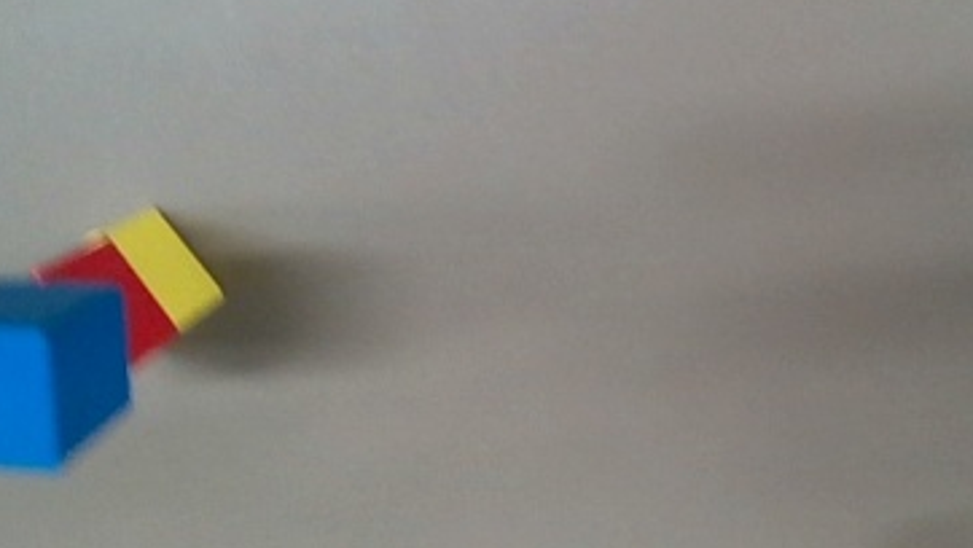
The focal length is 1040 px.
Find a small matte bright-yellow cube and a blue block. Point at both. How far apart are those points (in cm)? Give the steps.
Small matte bright-yellow cube: at (143, 235), depth ~ 44.2 cm
Blue block: at (14, 366), depth ~ 33.7 cm
Difference across the image ~ 4.3 cm
Depth difference = 44.2 - 33.7 = 10.5 cm
Total distance = sqrt(difference across the image**2 + depth difference**2) = sqrt(4.3**2 + 10.5**2) = 11.3 cm
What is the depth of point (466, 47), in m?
0.443
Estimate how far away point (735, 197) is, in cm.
45.6
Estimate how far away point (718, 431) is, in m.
0.484
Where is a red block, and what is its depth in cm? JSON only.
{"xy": [98, 261], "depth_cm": 40.9}
